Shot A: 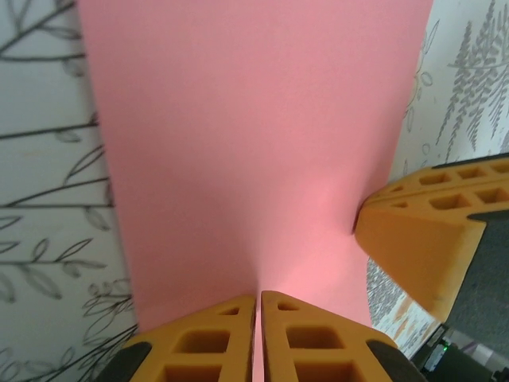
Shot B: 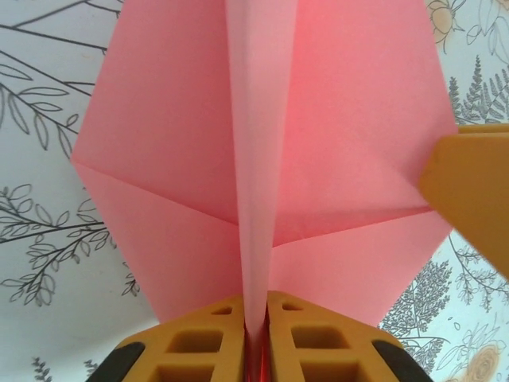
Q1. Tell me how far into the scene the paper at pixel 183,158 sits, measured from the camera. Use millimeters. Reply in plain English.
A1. Somewhere near 83 millimeters.

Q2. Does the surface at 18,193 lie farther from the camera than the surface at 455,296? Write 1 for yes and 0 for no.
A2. 0

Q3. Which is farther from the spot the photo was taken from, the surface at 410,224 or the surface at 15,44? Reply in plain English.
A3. The surface at 410,224, by depth.

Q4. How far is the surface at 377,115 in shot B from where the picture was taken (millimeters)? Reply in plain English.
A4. Around 83 millimeters.

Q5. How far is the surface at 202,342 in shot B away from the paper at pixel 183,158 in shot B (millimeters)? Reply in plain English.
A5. Straight line: 45 millimeters.

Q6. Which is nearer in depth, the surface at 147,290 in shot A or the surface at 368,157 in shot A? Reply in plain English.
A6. It's the surface at 147,290 in shot A.

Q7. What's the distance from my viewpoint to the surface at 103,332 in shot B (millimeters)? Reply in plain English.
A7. It's roughly 90 millimeters from the lens.

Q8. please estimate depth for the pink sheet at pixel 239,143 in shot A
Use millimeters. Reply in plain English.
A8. About 66 millimeters.

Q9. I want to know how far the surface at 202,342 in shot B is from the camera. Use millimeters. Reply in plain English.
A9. Its depth is about 72 millimeters.

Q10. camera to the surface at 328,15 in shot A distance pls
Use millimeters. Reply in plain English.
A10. 68 millimeters, roughly.

